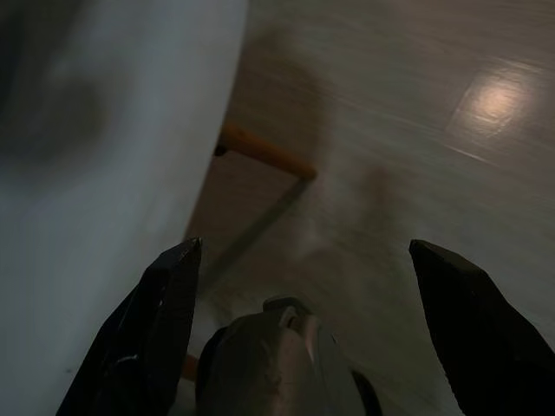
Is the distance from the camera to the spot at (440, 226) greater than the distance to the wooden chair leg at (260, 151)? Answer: Yes
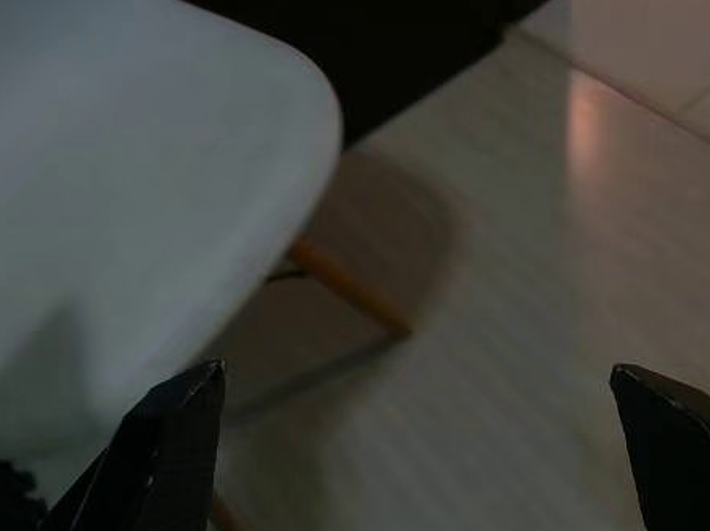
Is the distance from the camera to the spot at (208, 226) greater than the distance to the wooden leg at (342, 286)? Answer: No
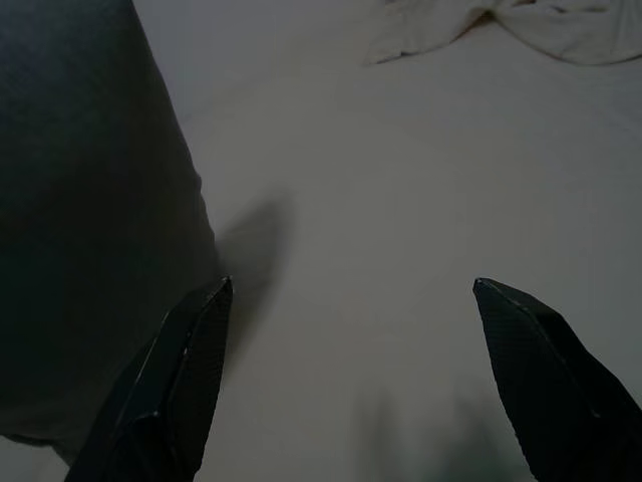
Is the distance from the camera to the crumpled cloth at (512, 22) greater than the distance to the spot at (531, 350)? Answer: Yes
